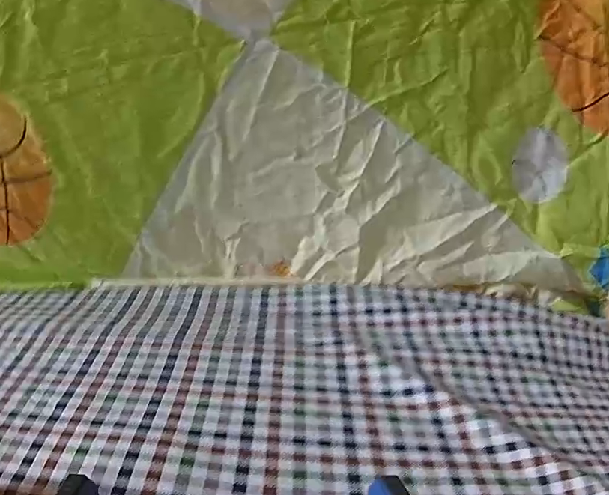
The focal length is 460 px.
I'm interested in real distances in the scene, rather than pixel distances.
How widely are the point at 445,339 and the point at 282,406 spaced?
145mm

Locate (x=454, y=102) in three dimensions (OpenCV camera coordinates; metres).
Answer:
(0.123, -0.122, 0.352)

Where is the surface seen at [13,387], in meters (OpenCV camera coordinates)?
(-0.183, 0.081, 0.238)

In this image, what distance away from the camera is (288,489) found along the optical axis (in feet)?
0.622

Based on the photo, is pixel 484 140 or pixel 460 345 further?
pixel 484 140

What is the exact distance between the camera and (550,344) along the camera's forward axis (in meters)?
0.325

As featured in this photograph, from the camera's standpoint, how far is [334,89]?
342 mm

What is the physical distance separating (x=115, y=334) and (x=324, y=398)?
0.517ft

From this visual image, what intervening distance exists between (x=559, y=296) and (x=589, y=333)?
62mm

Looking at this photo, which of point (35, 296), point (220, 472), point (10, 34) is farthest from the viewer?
point (35, 296)

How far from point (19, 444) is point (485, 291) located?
377 millimetres

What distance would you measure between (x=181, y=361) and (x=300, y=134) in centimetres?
19.2

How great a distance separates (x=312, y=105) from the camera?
34.5 cm

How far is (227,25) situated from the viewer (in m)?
0.314

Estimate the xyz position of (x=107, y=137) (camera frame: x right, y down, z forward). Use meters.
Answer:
(-0.147, -0.092, 0.329)

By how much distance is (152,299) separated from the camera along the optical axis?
14.34 inches

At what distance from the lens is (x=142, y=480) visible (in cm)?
18.1

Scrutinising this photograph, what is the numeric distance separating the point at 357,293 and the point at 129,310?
0.184 metres

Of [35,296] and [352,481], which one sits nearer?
[352,481]

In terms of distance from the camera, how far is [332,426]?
0.236m

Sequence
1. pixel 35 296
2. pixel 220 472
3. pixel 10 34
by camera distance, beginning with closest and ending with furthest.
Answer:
pixel 220 472 → pixel 10 34 → pixel 35 296

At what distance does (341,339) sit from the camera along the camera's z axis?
12.47 inches

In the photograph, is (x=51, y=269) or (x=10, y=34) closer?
(x=10, y=34)
